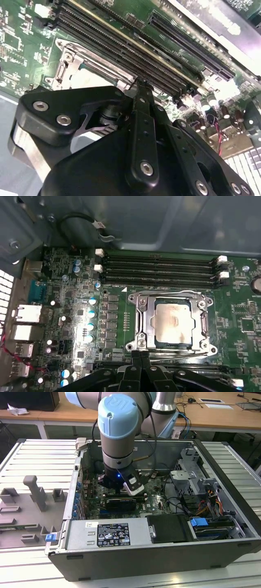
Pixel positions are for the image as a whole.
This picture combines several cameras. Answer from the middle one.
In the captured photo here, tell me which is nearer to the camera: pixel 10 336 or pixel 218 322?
pixel 10 336

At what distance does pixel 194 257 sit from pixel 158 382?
0.542 ft

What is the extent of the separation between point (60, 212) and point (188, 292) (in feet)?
0.526

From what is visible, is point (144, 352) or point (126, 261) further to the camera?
point (126, 261)

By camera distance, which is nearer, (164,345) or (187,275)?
(164,345)

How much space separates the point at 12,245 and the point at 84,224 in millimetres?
69

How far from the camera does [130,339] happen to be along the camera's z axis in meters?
0.181

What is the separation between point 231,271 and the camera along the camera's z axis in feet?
0.676

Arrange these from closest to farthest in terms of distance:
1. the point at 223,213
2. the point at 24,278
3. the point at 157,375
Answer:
the point at 157,375, the point at 223,213, the point at 24,278

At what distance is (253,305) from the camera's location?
19.6 centimetres

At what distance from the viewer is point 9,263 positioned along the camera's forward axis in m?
0.149

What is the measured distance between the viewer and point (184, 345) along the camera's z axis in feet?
0.581

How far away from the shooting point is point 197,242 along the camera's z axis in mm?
189

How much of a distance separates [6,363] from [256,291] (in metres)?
0.282

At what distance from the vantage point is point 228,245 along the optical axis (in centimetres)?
19.3

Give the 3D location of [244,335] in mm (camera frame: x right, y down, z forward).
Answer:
(134, 47, 187)

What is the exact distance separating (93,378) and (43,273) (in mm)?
130

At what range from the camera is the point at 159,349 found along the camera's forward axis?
17.5 centimetres

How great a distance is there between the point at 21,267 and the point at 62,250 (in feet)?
0.183

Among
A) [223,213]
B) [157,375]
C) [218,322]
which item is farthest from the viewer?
[218,322]

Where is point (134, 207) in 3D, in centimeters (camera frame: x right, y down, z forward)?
(0.4, -8.0, 14.6)

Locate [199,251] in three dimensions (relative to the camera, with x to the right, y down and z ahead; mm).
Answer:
(89, -56, 205)

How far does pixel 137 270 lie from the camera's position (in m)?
0.200
